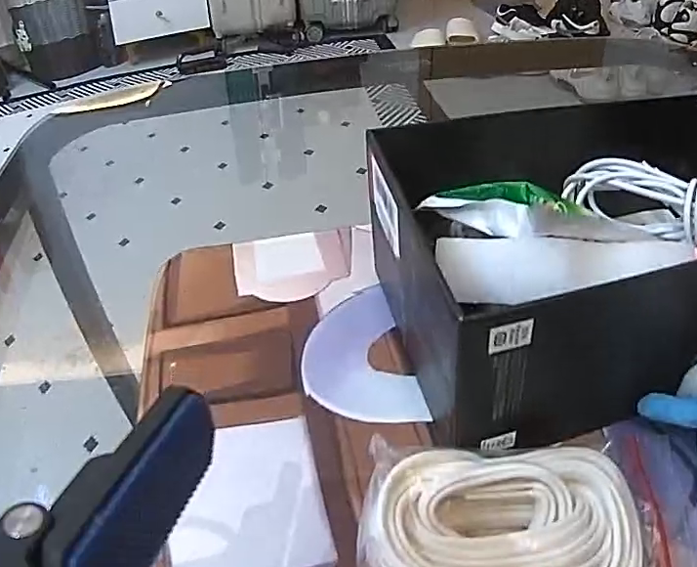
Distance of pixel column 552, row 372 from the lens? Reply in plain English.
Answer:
Roughly 173 millimetres.
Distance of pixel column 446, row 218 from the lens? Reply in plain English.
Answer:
Roughly 227 millimetres.
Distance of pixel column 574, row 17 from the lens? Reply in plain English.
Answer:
Roughly 1727 millimetres.
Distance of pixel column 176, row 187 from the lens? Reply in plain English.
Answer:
Roughly 380 millimetres.
